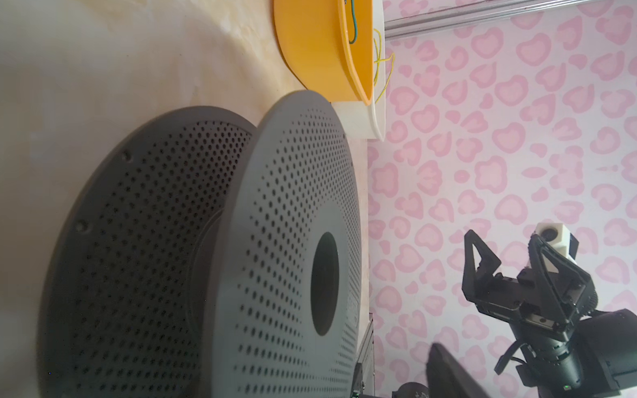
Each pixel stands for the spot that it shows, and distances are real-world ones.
**Question:** Report the point-to-point distance between the spot at (258, 262) and the spot at (604, 184).
**Answer:** 856 mm

**Question:** Which one is farther, camera-wise: the spot at (618, 293) or the spot at (114, 334)?
**Answer:** The spot at (618, 293)

**Question:** how far away is the spot at (618, 293) from the spot at (563, 167)
**Answer:** 296 mm

**Question:** Where along the depth axis is the spot at (258, 262), counting from the camera?
**Answer:** 87 mm

**Question:** Estimate, in the real 3D scene, the distance from the spot at (114, 334) to the spot at (425, 272).
**Answer:** 734 mm

**Question:** Does the spot at (563, 167) lie farther from the camera than the spot at (485, 264)?
**Answer:** Yes

**Question:** Camera-to-spot at (425, 272) range?
**Answer:** 725 mm

**Question:** What is the depth value of the spot at (604, 184)?
**Answer:** 601 mm

